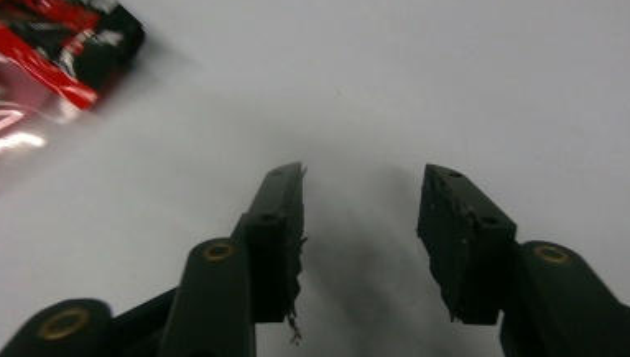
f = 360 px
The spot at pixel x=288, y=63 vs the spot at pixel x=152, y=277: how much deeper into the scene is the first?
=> 0.031 meters.
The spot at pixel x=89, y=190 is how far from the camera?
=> 0.128 meters.
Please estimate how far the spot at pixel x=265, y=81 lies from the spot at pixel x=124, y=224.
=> 0.075 meters.
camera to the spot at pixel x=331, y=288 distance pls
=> 0.122 meters.
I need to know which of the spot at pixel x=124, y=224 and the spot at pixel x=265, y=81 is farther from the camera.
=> The spot at pixel x=265, y=81.
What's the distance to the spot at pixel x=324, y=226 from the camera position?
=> 0.125 meters.
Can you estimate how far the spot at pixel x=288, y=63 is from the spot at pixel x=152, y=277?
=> 0.097 meters.
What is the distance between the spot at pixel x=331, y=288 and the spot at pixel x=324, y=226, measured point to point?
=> 0.021 meters.
